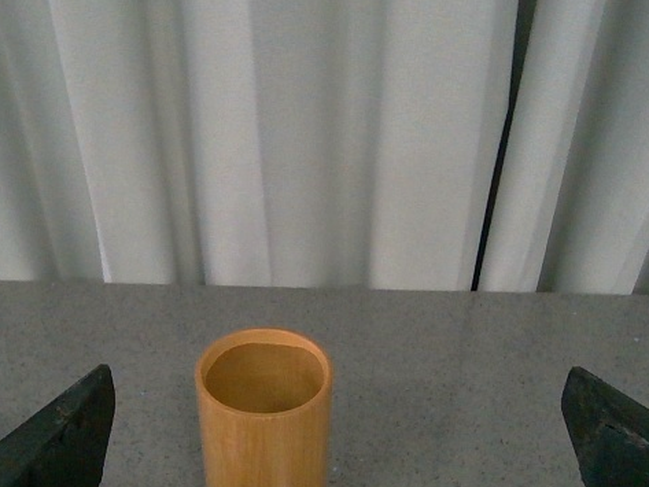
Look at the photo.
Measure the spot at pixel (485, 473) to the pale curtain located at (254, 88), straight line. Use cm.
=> 38.9
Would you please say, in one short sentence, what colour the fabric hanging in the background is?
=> The hanging fabric is a pale greyish white.
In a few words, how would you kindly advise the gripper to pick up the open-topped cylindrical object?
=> Grip its sides gently, keeping it upright.
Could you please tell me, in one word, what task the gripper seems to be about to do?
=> Grasping
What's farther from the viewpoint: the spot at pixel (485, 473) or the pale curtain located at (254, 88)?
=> pale curtain located at (254, 88)
